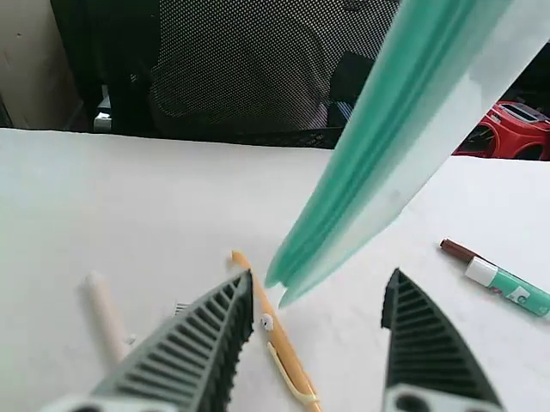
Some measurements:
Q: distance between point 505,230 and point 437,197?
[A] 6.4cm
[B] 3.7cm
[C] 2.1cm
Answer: [A]
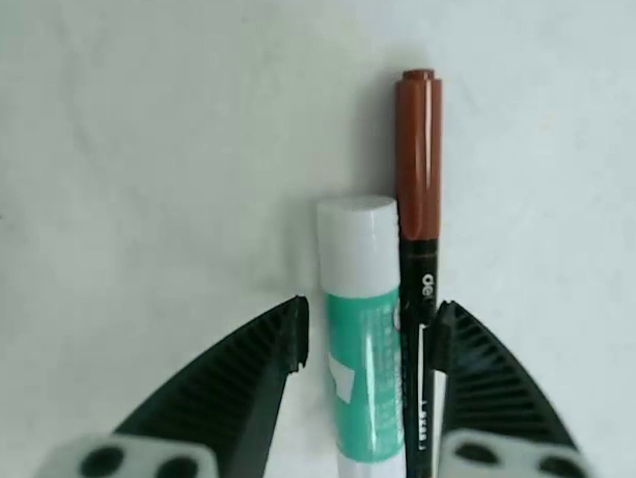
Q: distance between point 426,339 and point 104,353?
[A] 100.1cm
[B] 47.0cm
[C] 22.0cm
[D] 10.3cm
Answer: [D]
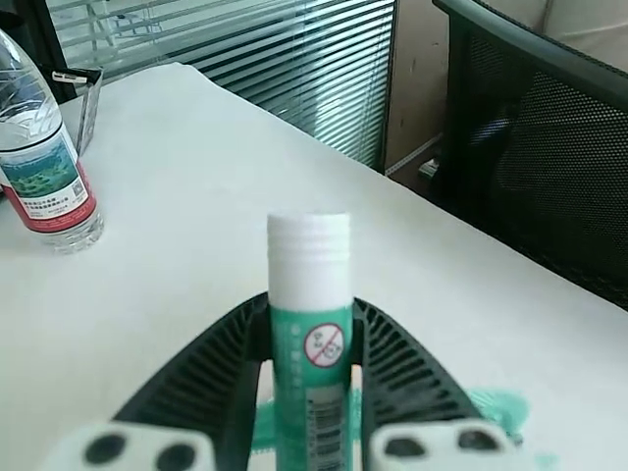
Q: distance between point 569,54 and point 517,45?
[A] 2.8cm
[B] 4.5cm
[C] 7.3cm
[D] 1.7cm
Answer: [B]
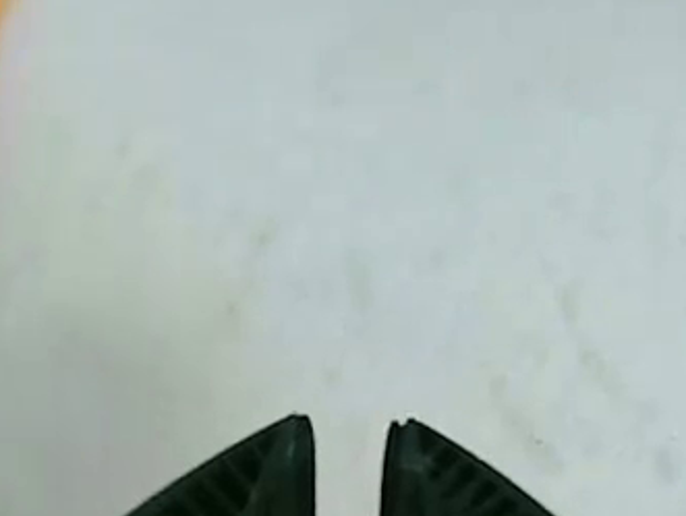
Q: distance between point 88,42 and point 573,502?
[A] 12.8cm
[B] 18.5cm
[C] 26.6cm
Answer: [B]
